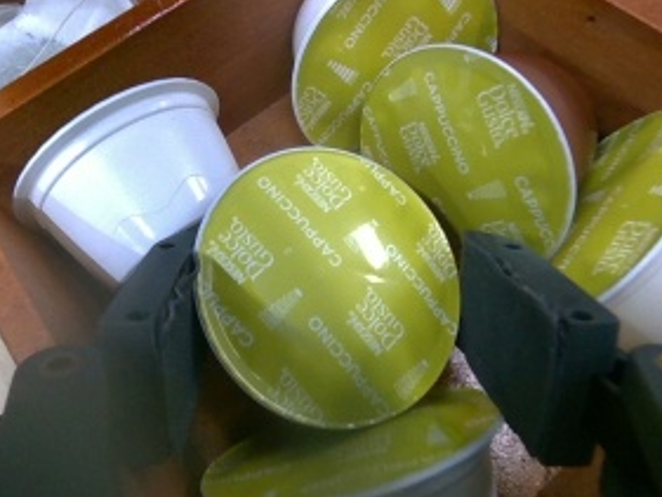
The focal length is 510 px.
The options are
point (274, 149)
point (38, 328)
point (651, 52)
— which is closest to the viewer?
point (38, 328)

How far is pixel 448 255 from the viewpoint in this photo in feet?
0.29

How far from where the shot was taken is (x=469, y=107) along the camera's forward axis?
10.1 centimetres

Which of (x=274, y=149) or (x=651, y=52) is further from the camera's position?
(x=274, y=149)

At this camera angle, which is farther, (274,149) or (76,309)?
(274,149)

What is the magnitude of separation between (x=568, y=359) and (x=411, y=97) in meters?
0.07

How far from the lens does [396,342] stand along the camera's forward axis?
8.1 centimetres

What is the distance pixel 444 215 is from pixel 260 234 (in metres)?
0.05

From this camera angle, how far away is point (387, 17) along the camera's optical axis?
0.12 meters

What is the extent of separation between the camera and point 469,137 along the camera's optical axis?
10.3 centimetres

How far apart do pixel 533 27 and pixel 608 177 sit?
39mm

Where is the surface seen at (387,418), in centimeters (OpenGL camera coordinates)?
(0.9, -2.9, -8.9)

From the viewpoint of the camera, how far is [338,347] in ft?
0.26

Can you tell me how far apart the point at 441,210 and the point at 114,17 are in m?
0.09

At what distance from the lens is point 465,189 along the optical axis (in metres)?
0.11

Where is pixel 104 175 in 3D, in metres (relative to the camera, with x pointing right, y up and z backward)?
(-0.044, 0.014, -0.096)

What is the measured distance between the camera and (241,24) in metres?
0.12

